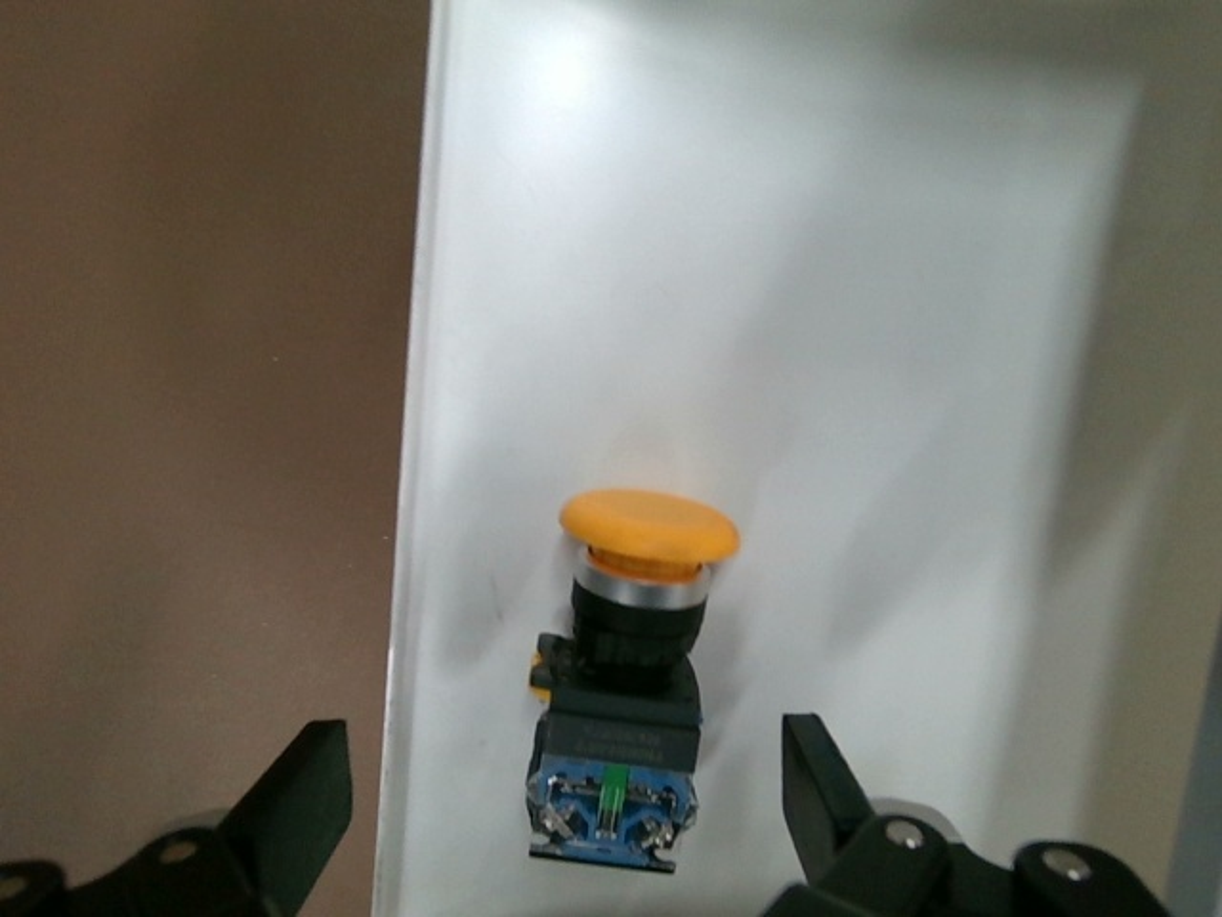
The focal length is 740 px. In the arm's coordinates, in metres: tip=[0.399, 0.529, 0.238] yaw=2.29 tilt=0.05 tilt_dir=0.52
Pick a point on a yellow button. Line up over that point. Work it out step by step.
Yellow button: pixel (638, 652)
Going straight down, the gripper lands at: (567, 727)
Error right in the image ≈ 0.016 m
Error up in the image ≈ 0.017 m
Image right, in the arm's axes = (cos(yaw), sin(yaw)) = (cos(2.29), sin(2.29)) = (-0.659, 0.752)
Image up, in the arm's axes = (-sin(yaw), cos(yaw)) = (-0.752, -0.659)
Move = error right · image right + error up · image up = 0.016 · (-0.659, 0.752) + 0.017 · (-0.752, -0.659) = (-0.023, 0.001) m
New position = tip + move = (0.399, 0.529) + (-0.023, 0.001) = (0.376, 0.530) m
Distance to move = √((-0.023)² + 0.001²) = 0.023 m
Lined up to begin with (within 0.02 m)? 0.023 ≥ 0.02, so no
